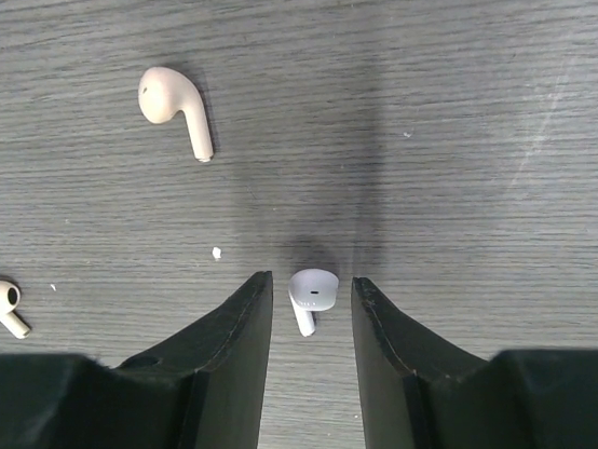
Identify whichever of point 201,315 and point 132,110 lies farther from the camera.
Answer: point 201,315
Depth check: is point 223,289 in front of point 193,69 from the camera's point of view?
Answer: nope
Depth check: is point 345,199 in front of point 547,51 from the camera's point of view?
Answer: nope
